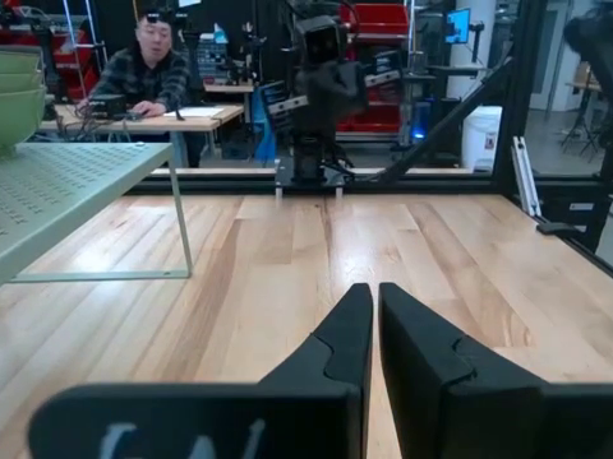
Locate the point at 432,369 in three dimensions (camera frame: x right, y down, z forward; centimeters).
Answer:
(1.9, 2.1, 6.1)

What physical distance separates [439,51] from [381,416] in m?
3.994

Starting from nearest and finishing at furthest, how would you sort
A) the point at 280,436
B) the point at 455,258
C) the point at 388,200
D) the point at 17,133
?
the point at 280,436
the point at 17,133
the point at 455,258
the point at 388,200

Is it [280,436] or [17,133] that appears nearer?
[280,436]

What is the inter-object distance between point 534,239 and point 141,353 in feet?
1.691

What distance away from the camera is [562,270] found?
1.571 ft

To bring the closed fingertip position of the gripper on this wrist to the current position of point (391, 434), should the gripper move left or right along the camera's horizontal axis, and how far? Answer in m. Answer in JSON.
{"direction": "right", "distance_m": 0.039}

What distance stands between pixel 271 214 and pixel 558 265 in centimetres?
41.5

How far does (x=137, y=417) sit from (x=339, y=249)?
20.10 inches

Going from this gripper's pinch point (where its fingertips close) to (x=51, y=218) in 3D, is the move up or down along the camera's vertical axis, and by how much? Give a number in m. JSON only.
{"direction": "up", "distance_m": 0.026}

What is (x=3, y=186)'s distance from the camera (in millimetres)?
300

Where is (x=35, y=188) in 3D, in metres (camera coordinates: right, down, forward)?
(-0.184, -0.028, 0.295)

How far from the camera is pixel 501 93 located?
2.283 ft

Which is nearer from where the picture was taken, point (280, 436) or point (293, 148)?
point (280, 436)

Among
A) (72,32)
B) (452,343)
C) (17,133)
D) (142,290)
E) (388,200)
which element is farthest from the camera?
(72,32)

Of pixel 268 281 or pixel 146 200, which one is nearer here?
pixel 268 281

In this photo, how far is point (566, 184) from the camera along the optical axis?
738mm

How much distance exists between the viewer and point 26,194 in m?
0.283

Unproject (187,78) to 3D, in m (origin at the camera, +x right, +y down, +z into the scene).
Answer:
(-0.669, -0.856, 2.400)

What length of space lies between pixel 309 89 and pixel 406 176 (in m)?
0.347

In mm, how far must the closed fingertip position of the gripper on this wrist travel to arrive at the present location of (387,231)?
497

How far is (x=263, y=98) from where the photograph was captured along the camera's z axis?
1.696ft

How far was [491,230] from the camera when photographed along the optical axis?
595 mm

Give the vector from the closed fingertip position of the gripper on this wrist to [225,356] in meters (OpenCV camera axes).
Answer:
(-0.087, 0.088, 0.248)

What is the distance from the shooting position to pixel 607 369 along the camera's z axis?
12.73 inches

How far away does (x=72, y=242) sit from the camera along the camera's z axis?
0.579m

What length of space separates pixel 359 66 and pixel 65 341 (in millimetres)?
419
